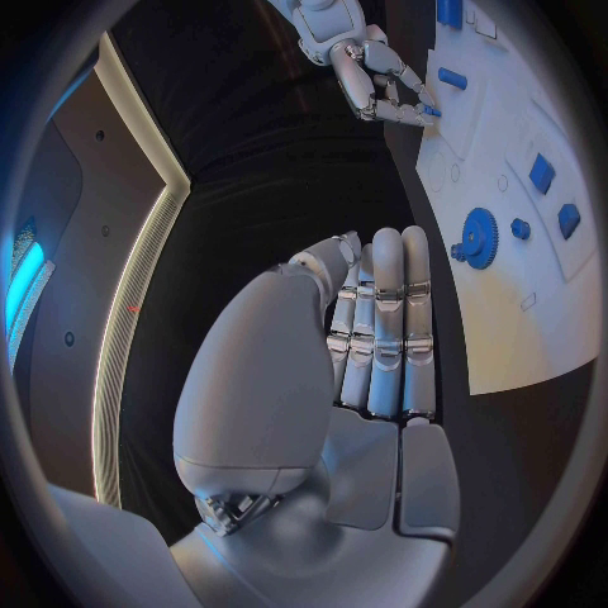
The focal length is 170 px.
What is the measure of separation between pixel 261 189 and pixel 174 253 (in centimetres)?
83.3

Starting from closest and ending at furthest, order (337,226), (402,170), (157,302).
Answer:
1. (402,170)
2. (337,226)
3. (157,302)

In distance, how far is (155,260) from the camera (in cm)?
119.5

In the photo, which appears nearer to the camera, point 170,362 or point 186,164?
point 170,362

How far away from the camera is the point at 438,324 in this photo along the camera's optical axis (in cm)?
27.6

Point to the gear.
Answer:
(479,236)

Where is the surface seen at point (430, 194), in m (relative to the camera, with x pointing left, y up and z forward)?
(-0.240, 0.173, 0.261)

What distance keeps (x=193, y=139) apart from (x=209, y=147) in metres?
0.202

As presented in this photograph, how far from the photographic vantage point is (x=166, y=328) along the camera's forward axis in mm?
939

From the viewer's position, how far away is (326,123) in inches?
34.86

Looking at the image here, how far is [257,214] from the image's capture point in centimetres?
96.1

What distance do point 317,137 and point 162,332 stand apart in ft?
4.933

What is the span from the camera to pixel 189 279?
989 millimetres

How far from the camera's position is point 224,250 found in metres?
0.958

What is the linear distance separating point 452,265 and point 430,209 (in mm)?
113

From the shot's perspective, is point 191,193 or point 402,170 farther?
point 191,193

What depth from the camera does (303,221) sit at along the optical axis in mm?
854

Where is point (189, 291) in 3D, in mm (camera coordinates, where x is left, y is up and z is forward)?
(755, 67, 957)
